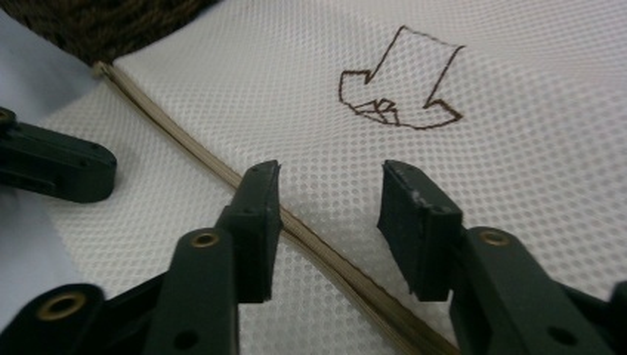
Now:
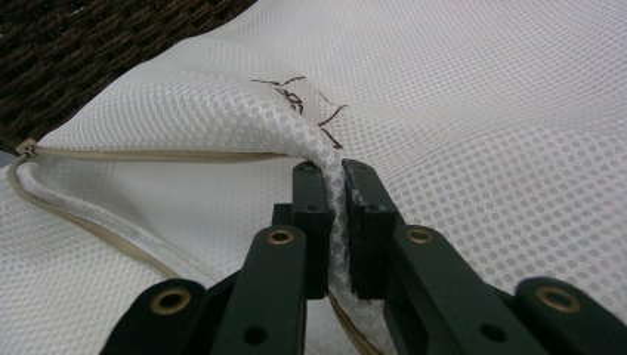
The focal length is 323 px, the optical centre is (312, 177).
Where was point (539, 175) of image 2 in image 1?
out of view
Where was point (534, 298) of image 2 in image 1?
on the gripper
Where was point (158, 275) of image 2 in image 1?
hidden
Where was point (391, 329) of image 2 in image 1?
on the gripper
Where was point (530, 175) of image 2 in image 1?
out of view
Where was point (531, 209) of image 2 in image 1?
out of view
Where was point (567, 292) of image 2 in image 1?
on the gripper
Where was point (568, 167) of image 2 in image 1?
out of view
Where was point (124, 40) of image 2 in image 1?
out of view
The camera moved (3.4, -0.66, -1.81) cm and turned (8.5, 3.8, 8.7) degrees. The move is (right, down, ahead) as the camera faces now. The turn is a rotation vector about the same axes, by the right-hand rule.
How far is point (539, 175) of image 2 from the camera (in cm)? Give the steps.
Match in image 1: out of view, so can't triangulate
Depth ≈ 11.8 cm
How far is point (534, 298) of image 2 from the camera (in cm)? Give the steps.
Match in image 1: it moves with the camera, so can't triangulate
Depth ≈ 5.7 cm
